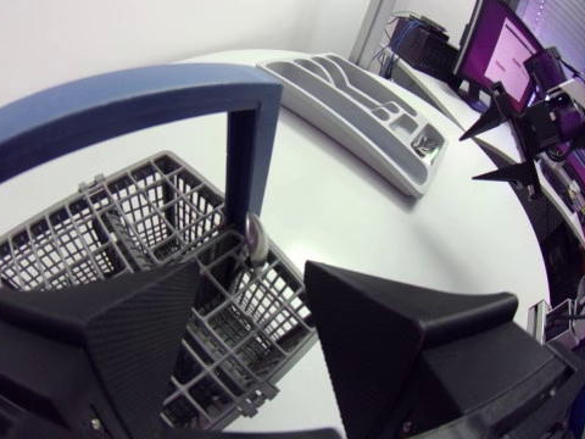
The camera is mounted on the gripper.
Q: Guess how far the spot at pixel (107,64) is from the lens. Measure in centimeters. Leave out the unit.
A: 37.3
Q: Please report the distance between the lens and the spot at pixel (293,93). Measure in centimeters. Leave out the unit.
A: 43.0
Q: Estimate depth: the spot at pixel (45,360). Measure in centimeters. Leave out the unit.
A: 2.9
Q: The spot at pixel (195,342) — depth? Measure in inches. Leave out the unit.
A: 4.3
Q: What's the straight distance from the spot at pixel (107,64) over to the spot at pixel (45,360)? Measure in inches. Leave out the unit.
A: 21.9
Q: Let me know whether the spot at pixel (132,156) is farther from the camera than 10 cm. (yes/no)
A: yes
